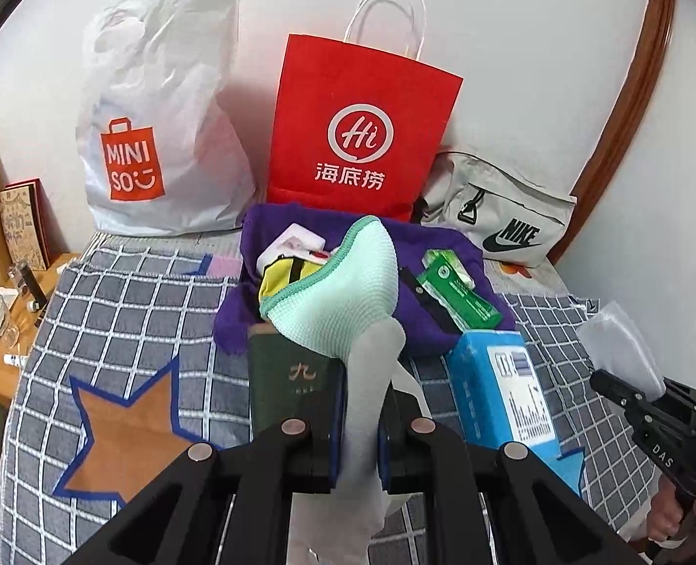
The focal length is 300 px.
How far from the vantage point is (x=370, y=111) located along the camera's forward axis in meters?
0.336

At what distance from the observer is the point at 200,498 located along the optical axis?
48 millimetres

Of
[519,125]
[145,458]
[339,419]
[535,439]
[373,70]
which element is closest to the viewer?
[339,419]

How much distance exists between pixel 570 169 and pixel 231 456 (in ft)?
2.697

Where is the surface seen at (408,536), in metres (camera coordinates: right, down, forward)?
(0.051, 0.219, 0.187)

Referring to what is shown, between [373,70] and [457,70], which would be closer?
[373,70]

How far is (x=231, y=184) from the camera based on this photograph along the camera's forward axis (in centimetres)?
35.6

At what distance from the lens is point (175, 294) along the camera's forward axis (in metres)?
0.305

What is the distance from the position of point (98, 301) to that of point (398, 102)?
43.7 cm

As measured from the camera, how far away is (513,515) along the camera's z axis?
0.043 metres

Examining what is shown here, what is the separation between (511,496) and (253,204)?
17.66 inches

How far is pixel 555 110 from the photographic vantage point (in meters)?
0.445

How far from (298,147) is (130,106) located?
22.3 centimetres

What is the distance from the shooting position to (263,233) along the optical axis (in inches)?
15.06

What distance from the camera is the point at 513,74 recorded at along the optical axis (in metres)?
0.396

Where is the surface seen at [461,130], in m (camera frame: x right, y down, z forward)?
(0.210, -0.285, 0.483)

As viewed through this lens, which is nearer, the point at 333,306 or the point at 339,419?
the point at 339,419
